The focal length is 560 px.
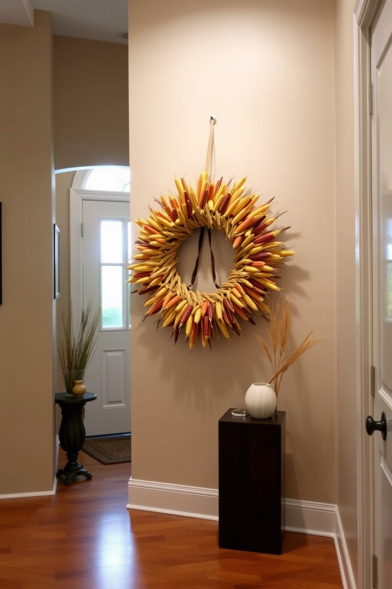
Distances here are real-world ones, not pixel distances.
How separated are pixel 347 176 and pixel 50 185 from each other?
6.72 ft

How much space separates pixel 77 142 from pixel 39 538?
8.99 feet

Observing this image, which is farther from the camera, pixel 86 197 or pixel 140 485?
pixel 86 197

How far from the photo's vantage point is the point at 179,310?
124 inches

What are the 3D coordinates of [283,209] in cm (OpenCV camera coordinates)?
(48, -47, 310)

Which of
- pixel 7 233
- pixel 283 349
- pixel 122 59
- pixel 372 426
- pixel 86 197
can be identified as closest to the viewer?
pixel 372 426

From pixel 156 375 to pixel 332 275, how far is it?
1.18 m

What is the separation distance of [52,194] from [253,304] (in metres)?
1.64

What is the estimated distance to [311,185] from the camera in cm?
304

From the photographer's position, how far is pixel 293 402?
121 inches

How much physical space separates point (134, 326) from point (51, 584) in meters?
1.46

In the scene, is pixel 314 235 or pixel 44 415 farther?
pixel 44 415

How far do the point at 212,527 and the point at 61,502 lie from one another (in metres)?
1.03

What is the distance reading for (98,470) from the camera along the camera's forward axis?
4.20 m

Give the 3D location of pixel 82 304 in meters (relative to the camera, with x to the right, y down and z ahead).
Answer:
(-1.06, 0.10, 5.24)

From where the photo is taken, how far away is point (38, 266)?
12.1 feet

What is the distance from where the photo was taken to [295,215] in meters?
3.07

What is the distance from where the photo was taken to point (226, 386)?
3219mm

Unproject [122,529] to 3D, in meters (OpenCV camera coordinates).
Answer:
(-0.40, 1.29, 3.08)

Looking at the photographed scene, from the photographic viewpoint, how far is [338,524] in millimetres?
2803

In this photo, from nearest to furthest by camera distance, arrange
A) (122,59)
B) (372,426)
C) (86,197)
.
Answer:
(372,426) < (122,59) < (86,197)

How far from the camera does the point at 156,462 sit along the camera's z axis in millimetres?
3350
